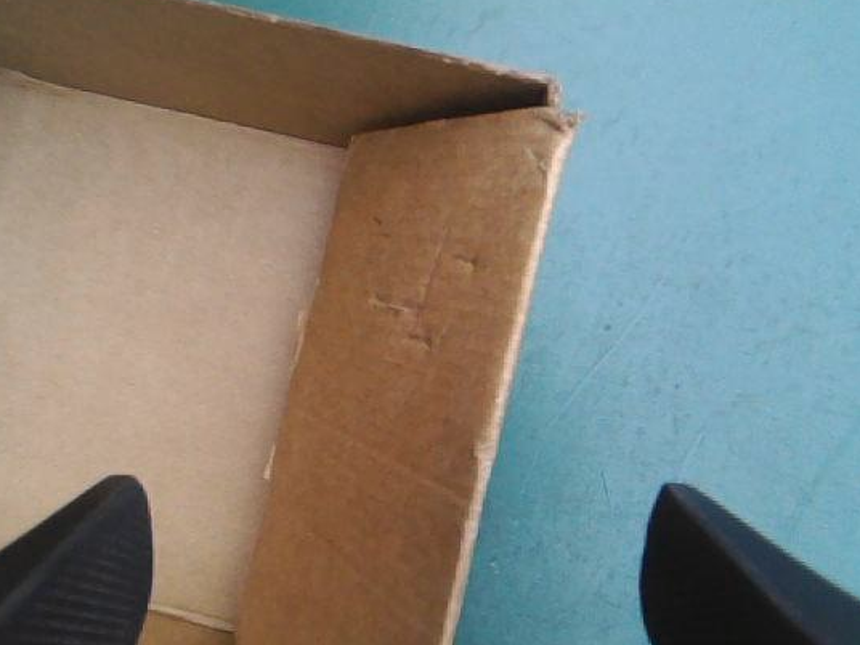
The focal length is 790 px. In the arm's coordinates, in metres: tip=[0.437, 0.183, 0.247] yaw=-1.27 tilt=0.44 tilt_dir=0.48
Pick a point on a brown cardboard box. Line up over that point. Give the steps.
Brown cardboard box: pixel (207, 251)
Going straight down, the gripper lands at: (415, 484)
Offset right in the image ≈ -0.081 m
Offset up in the image ≈ 0.069 m
Image right, in the arm's axes = (cos(yaw), sin(yaw)) = (cos(-1.27), sin(-1.27)) = (0.296, -0.955)
Image up, in the arm's axes = (-sin(yaw), cos(yaw)) = (0.955, 0.296)
Move = offset right × image right + offset up × image up = -0.081 × (0.296, -0.955) + 0.069 × (0.955, 0.296) = (0.042, 0.098) m
Goal = tip + move = (0.437, 0.183) + (0.042, 0.098) = (0.479, 0.281) m
Distance to move = √(0.042² + 0.098²) = 0.107 m
Lined up already (within 0.02 m)? 0.107 ≥ 0.02, so no
